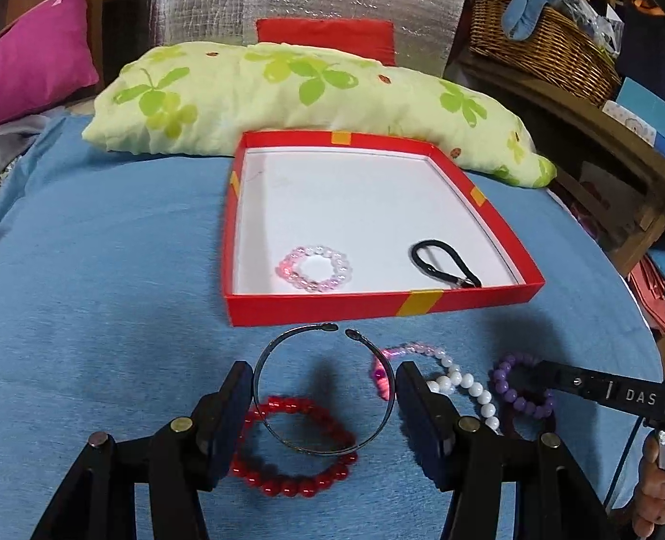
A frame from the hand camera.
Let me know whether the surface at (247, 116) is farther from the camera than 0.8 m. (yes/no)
No
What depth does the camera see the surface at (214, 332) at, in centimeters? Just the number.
17.4
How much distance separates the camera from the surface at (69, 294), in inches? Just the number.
6.6
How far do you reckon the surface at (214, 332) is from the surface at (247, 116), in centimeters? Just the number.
27.0
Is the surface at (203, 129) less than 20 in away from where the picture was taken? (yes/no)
Yes
